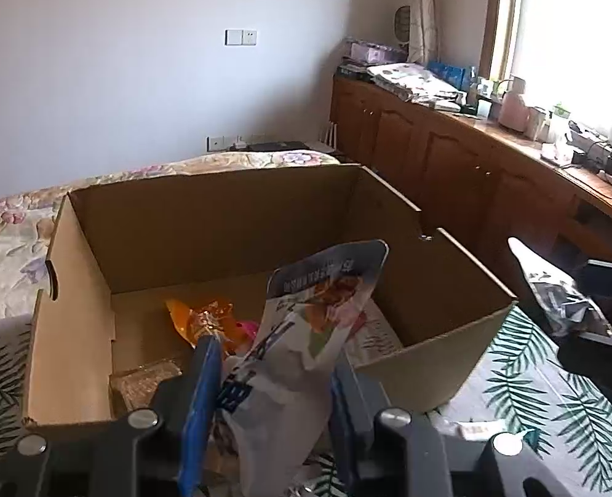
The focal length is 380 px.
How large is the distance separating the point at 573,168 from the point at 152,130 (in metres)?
1.941

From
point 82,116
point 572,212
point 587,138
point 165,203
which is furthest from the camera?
point 82,116

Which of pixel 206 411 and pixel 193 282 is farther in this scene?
pixel 193 282

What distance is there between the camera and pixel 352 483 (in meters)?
0.066

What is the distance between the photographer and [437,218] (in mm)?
1646

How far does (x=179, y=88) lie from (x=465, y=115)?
139.4 centimetres

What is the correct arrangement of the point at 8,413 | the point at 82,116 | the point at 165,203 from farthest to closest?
1. the point at 82,116
2. the point at 165,203
3. the point at 8,413

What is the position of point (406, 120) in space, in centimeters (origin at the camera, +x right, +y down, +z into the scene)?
(48.1, -59.5, 166.4)

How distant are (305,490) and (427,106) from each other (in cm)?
162.8

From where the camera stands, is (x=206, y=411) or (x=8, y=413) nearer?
(x=206, y=411)

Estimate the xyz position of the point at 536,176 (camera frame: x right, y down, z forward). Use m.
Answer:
(0.815, -0.248, 1.133)

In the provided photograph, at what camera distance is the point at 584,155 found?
118.1 centimetres

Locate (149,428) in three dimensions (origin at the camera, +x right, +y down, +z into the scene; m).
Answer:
(-0.033, 0.039, 0.070)

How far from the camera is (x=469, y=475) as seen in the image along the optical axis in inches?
2.61

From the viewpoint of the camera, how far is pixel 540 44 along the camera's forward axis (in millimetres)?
1381

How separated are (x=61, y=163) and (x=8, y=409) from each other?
1819 millimetres

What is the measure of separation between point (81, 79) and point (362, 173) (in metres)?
1.711

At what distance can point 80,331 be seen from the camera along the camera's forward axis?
9.13 inches

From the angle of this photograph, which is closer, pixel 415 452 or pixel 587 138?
pixel 415 452

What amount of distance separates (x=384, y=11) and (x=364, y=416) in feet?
8.047

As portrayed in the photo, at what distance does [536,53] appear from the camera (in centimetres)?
141.9

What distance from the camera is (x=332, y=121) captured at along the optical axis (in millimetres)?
2204

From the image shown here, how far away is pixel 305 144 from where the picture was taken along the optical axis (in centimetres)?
221.6
